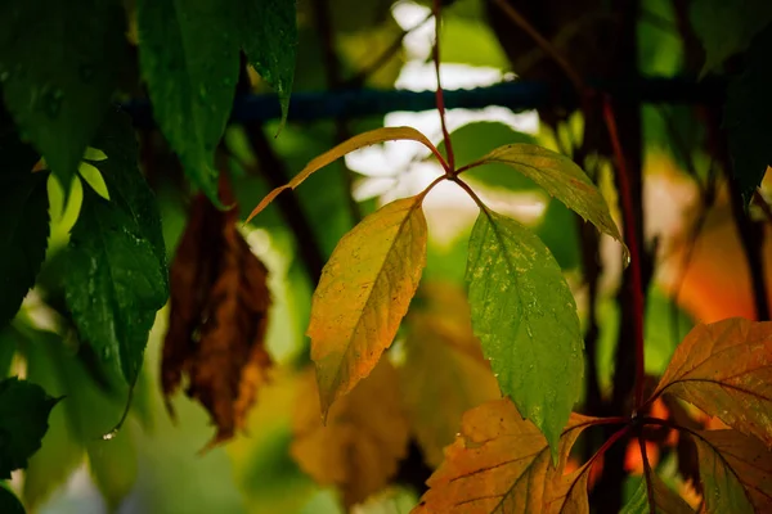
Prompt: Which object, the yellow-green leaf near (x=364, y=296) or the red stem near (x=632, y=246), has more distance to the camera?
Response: the red stem

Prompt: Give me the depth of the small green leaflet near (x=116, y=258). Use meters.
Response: 0.329 metres

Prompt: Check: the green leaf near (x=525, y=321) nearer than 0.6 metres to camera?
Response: yes

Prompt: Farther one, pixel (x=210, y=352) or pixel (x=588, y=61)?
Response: pixel (x=588, y=61)

